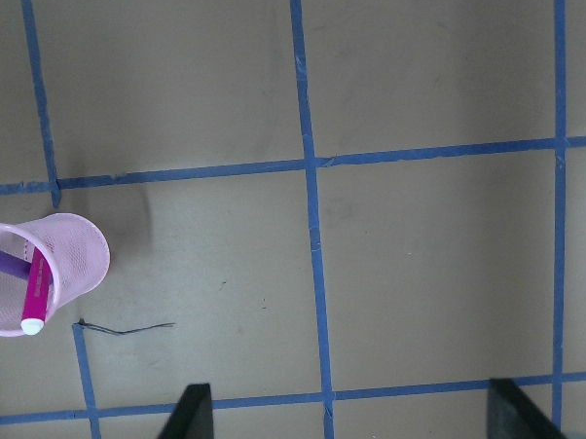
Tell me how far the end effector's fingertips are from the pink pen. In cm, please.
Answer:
roughly 29.6 centimetres
